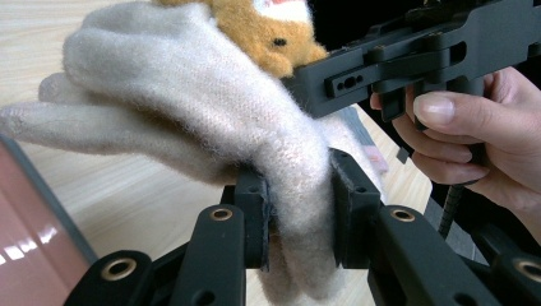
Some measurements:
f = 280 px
Compare the depth of the spot at <217, 193> and the spot at <461, 185>; which is closer to the camera?
[A] the spot at <217, 193>
[B] the spot at <461, 185>
[B]
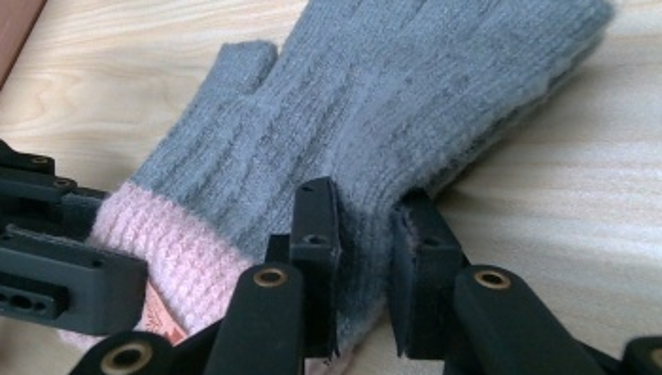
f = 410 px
Compare the depth of the spot at <104, 108> and the spot at <570, 307>; which is closer to the camera?
[A] the spot at <104, 108>
[B] the spot at <570, 307>
[B]
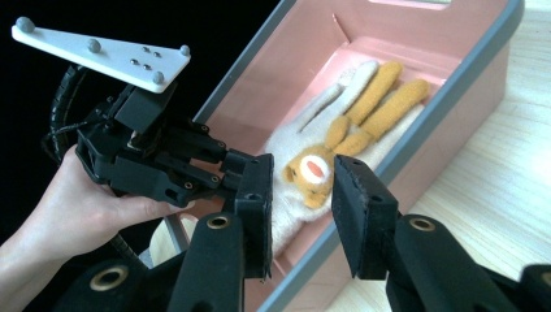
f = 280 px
Compare the depth of the spot at <403, 92> and the spot at <259, 193>; which is closer to the camera?
[A] the spot at <403, 92>
[B] the spot at <259, 193>
[B]
